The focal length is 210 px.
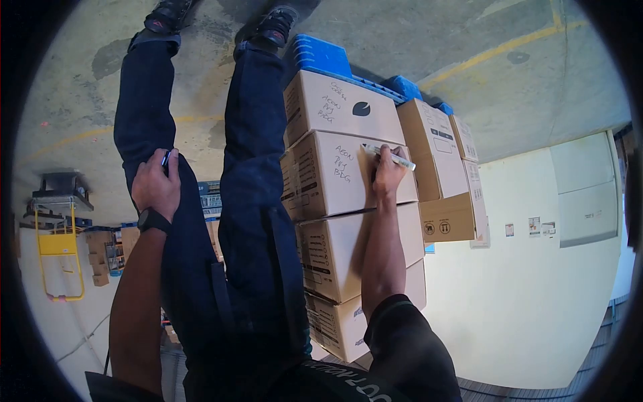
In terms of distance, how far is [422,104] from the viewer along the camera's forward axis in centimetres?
66.1

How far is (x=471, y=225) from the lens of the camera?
2.677 feet

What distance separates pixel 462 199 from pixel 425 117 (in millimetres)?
429

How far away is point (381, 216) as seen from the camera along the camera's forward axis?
43.1cm

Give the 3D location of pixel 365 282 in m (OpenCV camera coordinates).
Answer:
(0.074, 0.160, 0.373)

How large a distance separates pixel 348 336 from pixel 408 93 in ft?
2.819

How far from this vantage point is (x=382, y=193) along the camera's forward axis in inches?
17.67

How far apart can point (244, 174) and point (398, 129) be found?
0.506 m

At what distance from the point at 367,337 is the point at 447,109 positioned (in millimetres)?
1234

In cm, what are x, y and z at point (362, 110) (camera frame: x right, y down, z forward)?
(9.8, -24.6, 52.9)

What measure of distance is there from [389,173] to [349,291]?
0.887 feet

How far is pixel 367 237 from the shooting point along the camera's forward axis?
43.3 centimetres

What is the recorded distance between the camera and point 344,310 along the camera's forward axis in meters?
0.401

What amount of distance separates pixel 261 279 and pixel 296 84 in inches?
18.20

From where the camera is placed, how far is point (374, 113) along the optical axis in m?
0.557

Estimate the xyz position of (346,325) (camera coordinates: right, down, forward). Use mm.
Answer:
(44, 280, 397)

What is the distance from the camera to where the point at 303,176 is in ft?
1.552

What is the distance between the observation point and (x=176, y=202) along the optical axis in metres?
0.287
